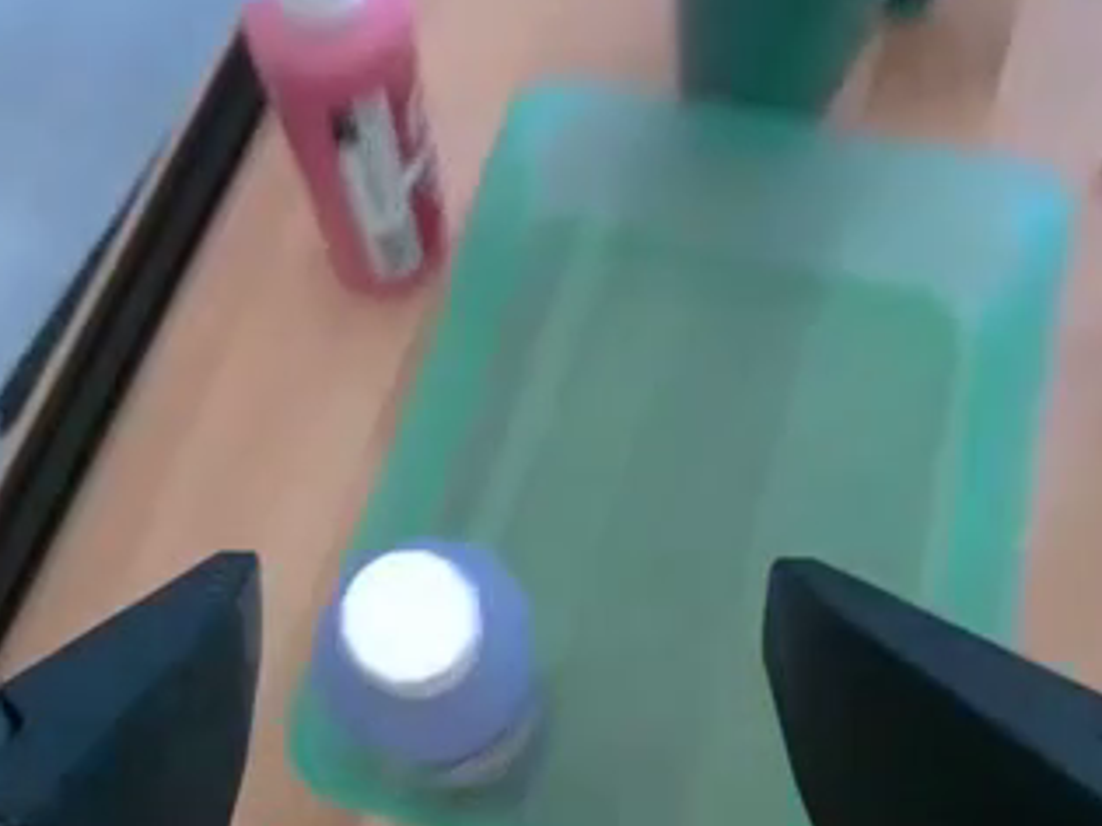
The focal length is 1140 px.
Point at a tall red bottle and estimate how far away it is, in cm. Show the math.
Position in the image: (355, 89)
Opposite edges: (277, 117), (416, 71)
Size in pixels = √((416 − 277)² + (117 − 71)²) = 146 px
Physical size ≈ 4.5 cm
Distance from the camera = focal length × physical size ÷ size in pixels = 1140 × 4.5 ÷ 146 = 35.1 cm
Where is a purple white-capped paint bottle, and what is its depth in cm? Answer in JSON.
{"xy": [428, 663], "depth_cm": 22.7}
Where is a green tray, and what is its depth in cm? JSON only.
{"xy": [781, 432], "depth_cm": 40.8}
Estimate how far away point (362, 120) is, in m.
0.348
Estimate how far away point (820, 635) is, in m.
0.093
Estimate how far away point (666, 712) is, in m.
0.374
